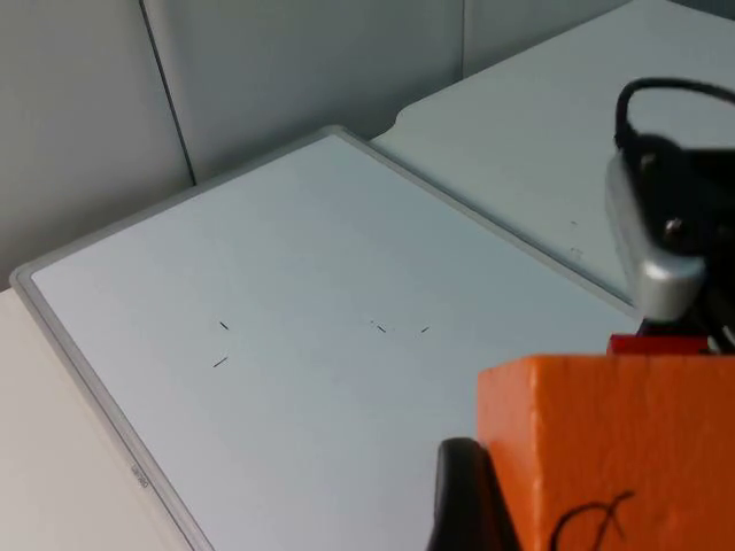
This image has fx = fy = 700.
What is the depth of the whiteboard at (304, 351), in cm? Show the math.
True span ≈ 38.0 cm
Edges: (140, 463), (491, 225)
Span in the image = sqrt((491 - 140)^2 + (463 - 225)^2) = 424 px
Distance from the camera = focal length * true span / span in the image = 700 * 38.0 / 424 = 62.7 cm
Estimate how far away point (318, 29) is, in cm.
78.5
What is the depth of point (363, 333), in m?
0.591
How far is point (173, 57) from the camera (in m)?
0.705
